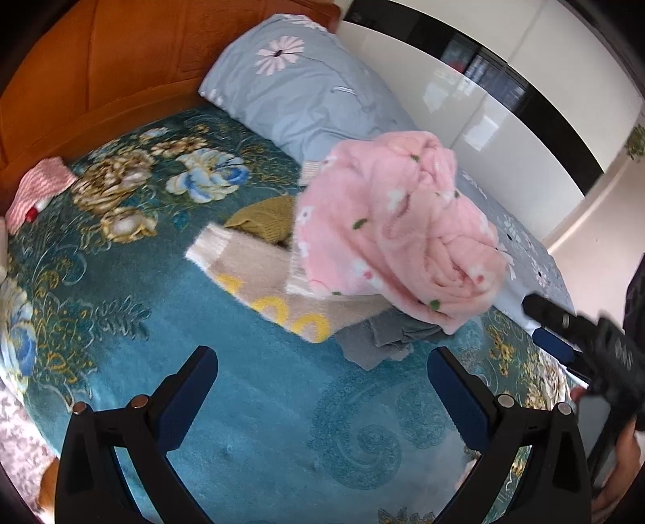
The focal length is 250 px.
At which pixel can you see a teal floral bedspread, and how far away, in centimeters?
(250, 403), 24.6 centimeters

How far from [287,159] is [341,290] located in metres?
0.44

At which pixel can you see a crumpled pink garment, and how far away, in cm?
[397, 234], 21.8 cm

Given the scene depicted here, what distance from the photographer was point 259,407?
0.808ft

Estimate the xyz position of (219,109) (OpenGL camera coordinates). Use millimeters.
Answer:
(-326, 529, -606)

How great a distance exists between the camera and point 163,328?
0.835 feet

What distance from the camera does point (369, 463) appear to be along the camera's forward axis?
23.8cm

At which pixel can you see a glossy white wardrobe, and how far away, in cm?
(464,121), 108.7 cm

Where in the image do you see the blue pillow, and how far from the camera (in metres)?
(298,89), 0.510 metres

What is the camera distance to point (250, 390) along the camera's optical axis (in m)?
0.25

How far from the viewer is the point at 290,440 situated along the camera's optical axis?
0.23m

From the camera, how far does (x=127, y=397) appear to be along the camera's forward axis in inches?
7.38

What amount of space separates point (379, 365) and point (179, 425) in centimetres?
30.9

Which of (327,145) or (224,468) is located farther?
(327,145)

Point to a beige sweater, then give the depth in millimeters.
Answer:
(258, 278), 324 millimeters

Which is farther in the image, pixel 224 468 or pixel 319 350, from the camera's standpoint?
pixel 319 350

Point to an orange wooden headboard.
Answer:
[93, 77]

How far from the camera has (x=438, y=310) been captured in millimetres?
215

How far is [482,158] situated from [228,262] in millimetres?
1573

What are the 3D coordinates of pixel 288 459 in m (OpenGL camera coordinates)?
(-0.037, -0.207, -0.219)

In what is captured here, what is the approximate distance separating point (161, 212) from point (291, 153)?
34.6 centimetres

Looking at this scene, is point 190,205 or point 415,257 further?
point 190,205

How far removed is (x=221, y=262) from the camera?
325 millimetres
